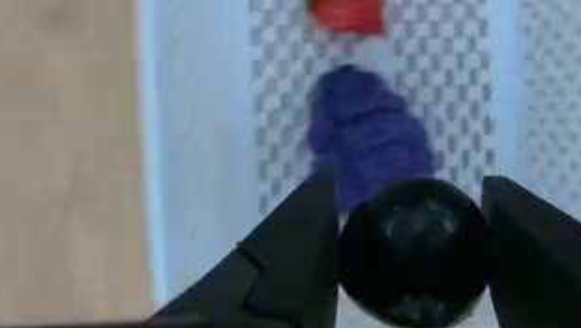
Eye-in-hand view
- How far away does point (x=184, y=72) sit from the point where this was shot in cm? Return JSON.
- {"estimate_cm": 20.9}
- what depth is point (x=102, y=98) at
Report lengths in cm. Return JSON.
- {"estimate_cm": 27.3}
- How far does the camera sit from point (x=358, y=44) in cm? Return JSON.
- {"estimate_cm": 26.1}
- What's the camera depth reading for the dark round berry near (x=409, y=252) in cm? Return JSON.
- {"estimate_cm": 9.3}
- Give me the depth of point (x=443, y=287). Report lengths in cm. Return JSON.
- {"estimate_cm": 9.3}
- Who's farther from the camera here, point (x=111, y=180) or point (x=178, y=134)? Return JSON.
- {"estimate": "point (x=111, y=180)"}
